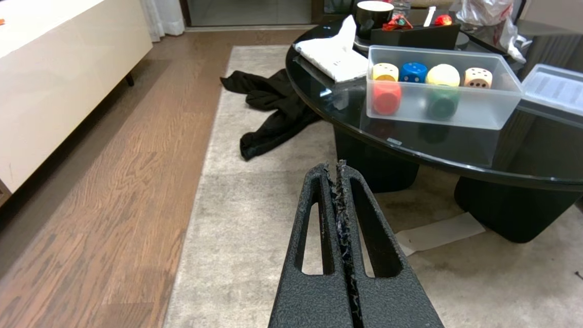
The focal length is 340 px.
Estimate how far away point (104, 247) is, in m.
0.909
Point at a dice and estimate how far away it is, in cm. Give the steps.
Location: (413, 71)
Endpoints: (400, 71), (427, 73)
Apparent size = √((427 − 400)² + (73 − 71)²) = 27 px
Real size ≈ 5.0 cm
Depth = focal length × real size / apparent size = 340 × 5.0 / 27 = 63.0 cm
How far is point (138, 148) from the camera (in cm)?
124.7
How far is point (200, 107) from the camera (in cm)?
147.8
